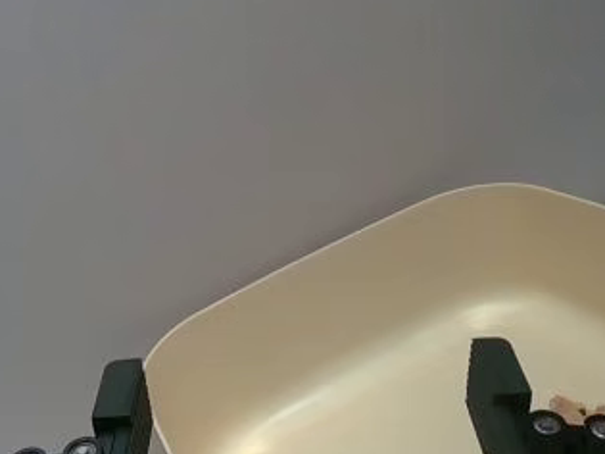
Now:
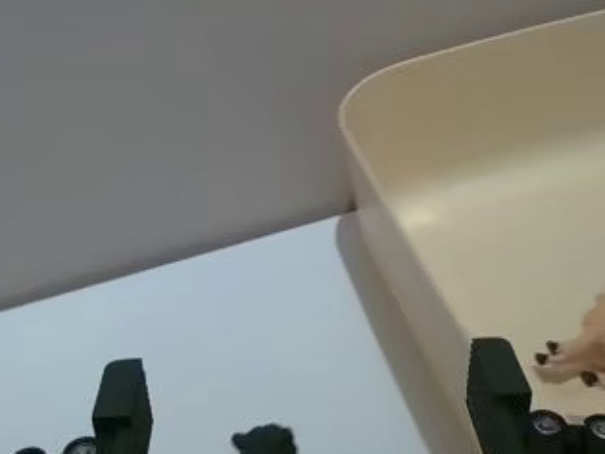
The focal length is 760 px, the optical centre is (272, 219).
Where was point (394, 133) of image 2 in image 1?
[205, 377]
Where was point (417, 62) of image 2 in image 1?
[210, 309]
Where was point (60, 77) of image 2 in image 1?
out of view
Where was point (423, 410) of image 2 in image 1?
out of view
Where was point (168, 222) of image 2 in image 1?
out of view
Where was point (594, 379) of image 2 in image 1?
out of view
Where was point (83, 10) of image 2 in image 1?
out of view
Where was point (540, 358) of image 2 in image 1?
out of view
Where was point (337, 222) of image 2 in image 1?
out of view
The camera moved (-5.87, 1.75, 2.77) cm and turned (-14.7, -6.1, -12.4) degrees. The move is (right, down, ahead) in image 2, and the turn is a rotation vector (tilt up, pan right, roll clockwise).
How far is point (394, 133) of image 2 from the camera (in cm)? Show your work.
Match in image 1: (205, 377)
Lens distortion: small
Without the rotation = (205, 377) rotated by (14.7, 6.1, 12.4) degrees = (276, 172)
Parallax in x = 276 − 394 = -118 px
Pixels from centre = 276 − 272 = 4 px
Depth = (focal length × move right − pixels from centre × move ahead) / parallax = (760 × (-5.87) − 4 × 2.77) / (-118) = (-4461.2 − 11.08) / (-118) = -4472.28 / (-118) = 37.9 cm
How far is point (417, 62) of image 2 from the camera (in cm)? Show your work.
Match in image 1: (210, 309)
Lens distortion: small
Without the rotation = (210, 309) rotated by (14.7, 6.1, 12.4) degrees = (294, 108)
Parallax in x = 294 − 417 = -123 px
Pixels from centre = 294 − 272 = 22 px
Depth = (focal length × move right − pixels from centre × move ahead) / parallax = (760 × (-5.87) − 22 × 2.77) / (-123) = (-4461.2 − 60.94) / (-123) = -4522.14 / (-123) = 36.8 cm
